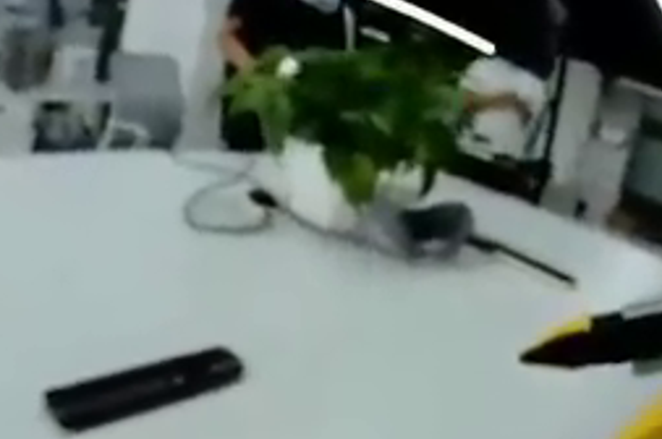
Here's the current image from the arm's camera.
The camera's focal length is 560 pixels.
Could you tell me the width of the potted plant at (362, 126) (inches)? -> Approx. 11.0 inches
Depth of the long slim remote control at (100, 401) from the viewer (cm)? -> Approx. 35.0 centimeters
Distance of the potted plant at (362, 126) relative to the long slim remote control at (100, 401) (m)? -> Approx. 0.526 meters
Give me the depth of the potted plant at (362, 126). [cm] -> Approx. 71.3 centimeters
